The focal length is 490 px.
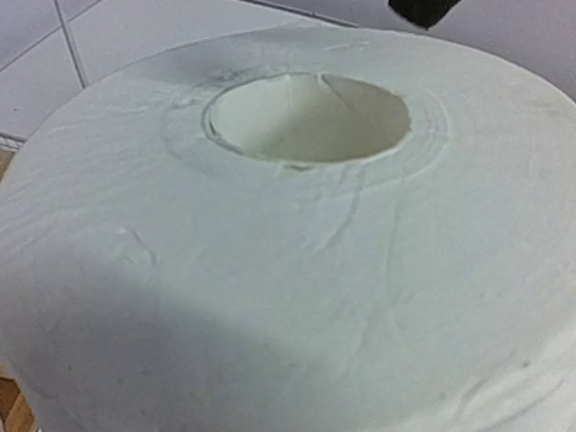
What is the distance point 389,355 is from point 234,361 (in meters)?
0.016

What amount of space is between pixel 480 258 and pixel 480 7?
1.722 ft

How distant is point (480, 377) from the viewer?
0.152 ft

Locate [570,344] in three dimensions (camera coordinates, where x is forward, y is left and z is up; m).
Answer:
(0.050, -0.033, -0.015)

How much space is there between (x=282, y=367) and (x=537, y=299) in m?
0.031

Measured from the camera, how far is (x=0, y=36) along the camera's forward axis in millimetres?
551

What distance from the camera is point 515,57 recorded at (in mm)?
505

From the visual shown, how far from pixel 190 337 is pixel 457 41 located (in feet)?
1.863

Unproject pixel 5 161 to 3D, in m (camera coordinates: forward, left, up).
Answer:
(0.264, 0.171, 0.032)

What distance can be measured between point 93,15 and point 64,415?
683 millimetres

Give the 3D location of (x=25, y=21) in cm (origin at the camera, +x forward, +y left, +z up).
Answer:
(57.4, 36.1, 26.3)

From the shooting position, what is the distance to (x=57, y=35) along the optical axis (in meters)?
0.584

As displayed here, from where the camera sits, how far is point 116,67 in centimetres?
52.3

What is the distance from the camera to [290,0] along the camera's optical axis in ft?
2.013

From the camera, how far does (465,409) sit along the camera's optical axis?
0.148 ft

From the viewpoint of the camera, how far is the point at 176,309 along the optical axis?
0.054 meters

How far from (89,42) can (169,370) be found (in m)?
0.615

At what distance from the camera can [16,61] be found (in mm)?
551
